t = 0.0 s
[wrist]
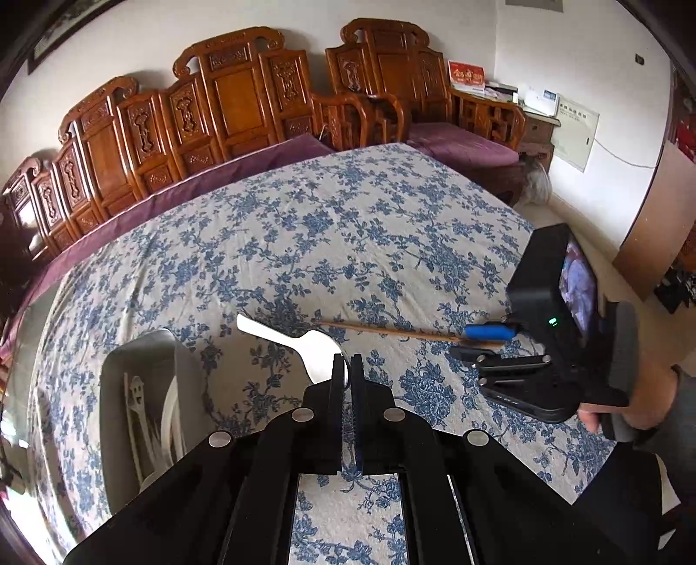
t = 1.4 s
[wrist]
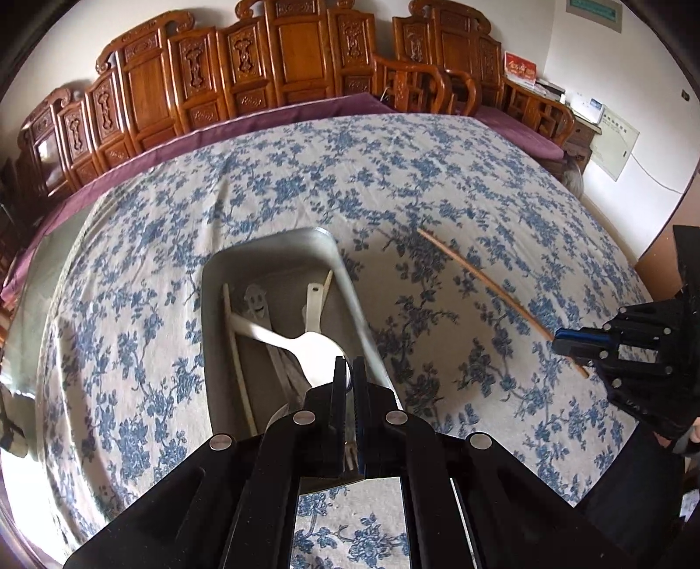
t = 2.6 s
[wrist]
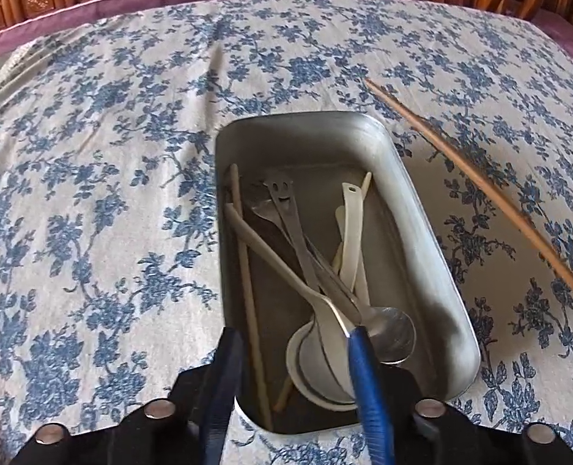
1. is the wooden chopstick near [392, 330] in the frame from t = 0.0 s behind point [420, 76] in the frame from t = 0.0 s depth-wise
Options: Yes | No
No
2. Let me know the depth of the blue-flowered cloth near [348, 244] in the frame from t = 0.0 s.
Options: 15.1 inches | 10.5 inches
15.1 inches
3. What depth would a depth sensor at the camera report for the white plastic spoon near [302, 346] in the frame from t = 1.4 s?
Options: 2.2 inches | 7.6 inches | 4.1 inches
7.6 inches
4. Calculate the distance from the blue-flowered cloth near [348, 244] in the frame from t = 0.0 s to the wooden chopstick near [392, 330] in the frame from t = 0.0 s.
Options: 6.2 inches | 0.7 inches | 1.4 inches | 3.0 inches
6.2 inches
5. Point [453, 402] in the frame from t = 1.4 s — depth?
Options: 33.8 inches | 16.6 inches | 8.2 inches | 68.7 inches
8.2 inches
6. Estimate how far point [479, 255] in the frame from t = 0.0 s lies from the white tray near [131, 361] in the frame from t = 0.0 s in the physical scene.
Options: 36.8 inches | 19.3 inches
19.3 inches
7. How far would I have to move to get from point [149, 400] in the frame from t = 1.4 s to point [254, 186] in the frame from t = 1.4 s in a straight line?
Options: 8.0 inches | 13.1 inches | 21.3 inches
13.1 inches
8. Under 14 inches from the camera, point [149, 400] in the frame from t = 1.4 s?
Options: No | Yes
Yes
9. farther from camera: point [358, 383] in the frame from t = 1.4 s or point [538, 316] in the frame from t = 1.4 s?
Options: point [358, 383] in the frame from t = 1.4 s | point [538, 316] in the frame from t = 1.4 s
point [538, 316] in the frame from t = 1.4 s
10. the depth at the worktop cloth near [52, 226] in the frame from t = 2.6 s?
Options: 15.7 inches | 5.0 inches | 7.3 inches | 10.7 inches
10.7 inches
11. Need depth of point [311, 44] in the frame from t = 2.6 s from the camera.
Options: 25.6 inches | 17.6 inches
17.6 inches
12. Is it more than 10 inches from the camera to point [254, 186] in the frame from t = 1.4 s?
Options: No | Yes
Yes
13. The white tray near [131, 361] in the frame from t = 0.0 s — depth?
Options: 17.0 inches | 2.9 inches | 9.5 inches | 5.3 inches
9.5 inches
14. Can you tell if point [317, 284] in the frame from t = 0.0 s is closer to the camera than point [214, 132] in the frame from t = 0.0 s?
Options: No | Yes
Yes
